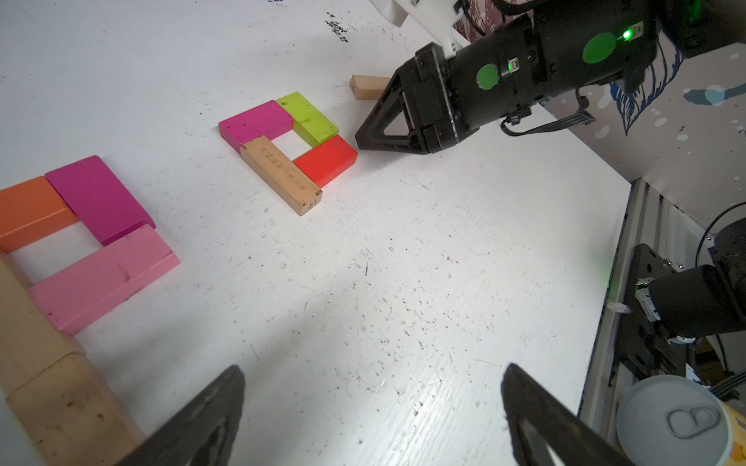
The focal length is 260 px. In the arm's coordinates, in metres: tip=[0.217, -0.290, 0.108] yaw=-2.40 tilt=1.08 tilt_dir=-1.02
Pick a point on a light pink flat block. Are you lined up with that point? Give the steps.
Light pink flat block: pixel (105, 278)
Going straight down, the gripper lands at: (323, 391)
Offset right in the picture ≈ -0.135 m
Offset up in the picture ≈ 0.050 m
Picture right, in the arm's axes = (cos(yaw), sin(yaw)) = (cos(-2.40), sin(-2.40)) = (-0.737, -0.675)
Picture up, in the arm's axes = (-sin(yaw), cos(yaw)) = (0.675, -0.737)
Move = offset right * picture right + offset up * picture up = -0.135 * (-0.737, -0.675) + 0.050 * (0.675, -0.737) = (0.133, 0.054) m
New position = tip + move = (0.217, -0.290) + (0.133, 0.054) = (0.350, -0.236) m
Distance to move = sqrt(0.133^2 + 0.054^2) = 0.144 m
Lined up (within 0.02 m)? 0.144 >= 0.02, so no
